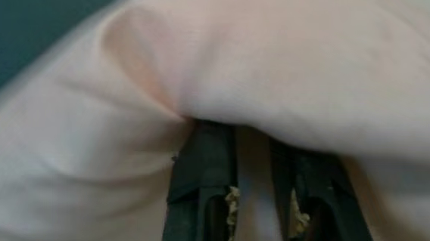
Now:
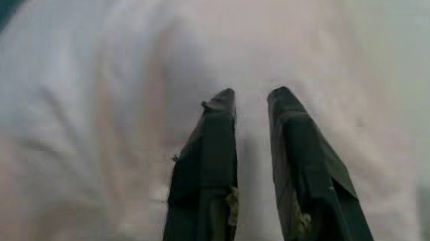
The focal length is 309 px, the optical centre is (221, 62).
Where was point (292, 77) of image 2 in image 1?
hidden
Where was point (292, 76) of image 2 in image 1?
hidden
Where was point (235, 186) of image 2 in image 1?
on the gripper
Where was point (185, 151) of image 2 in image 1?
on the gripper
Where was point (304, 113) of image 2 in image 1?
on the gripper
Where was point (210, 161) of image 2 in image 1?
on the gripper
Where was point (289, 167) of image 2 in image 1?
on the gripper
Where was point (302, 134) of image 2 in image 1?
on the gripper
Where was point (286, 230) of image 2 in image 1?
on the gripper
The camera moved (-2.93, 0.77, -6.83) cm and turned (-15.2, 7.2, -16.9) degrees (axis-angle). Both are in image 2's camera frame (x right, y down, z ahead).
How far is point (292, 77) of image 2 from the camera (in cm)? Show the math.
Same point in image 1: hidden, so can't triangulate
Estimated depth: about 16.1 cm
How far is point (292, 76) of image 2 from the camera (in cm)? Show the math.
Same point in image 1: hidden, so can't triangulate
Estimated depth: about 16.1 cm
